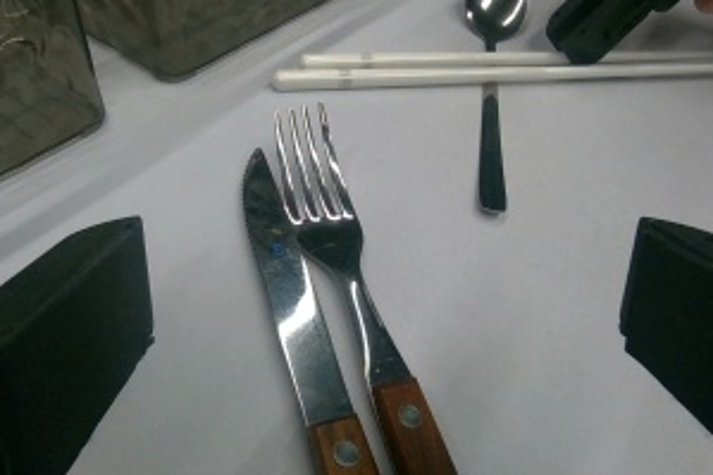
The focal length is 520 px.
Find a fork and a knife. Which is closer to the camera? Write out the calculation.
Fork: at (315, 199), depth ≈ 18.9 cm
Knife: at (344, 459), depth ≈ 12.3 cm
Compare the depths: 12.3 < 18.9
Answer: knife
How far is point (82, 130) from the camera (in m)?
0.200
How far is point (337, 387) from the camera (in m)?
0.139
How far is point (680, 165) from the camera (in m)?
0.228
